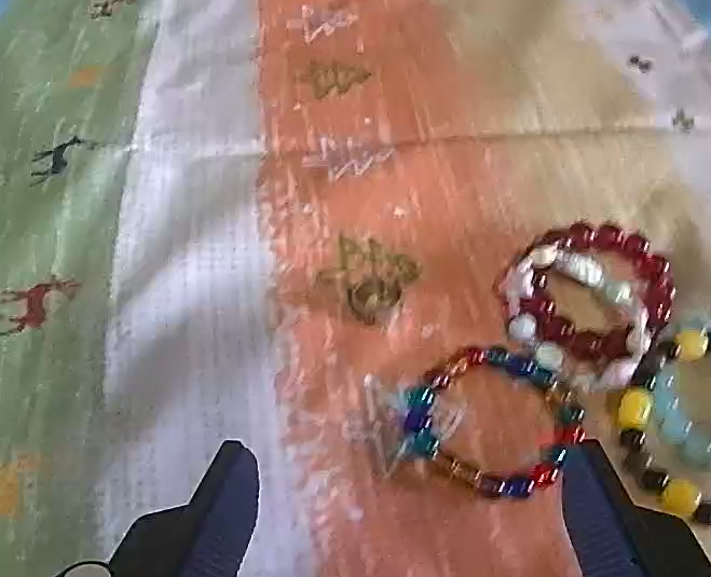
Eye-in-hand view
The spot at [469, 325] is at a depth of 0.258 m.
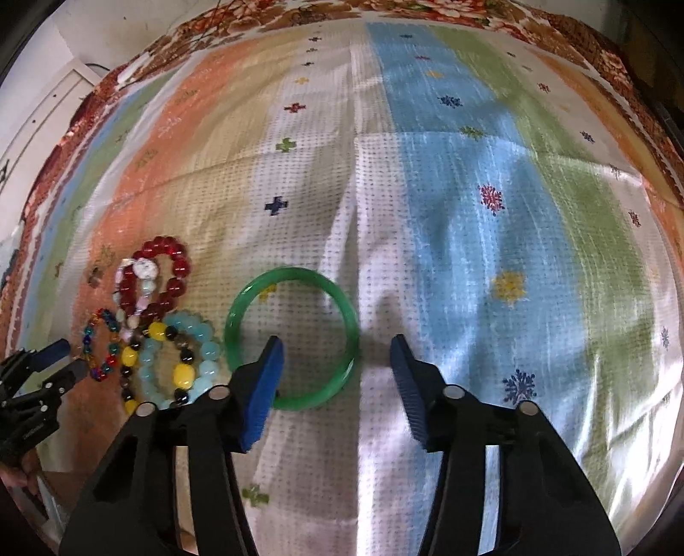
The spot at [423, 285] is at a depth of 0.134 m.
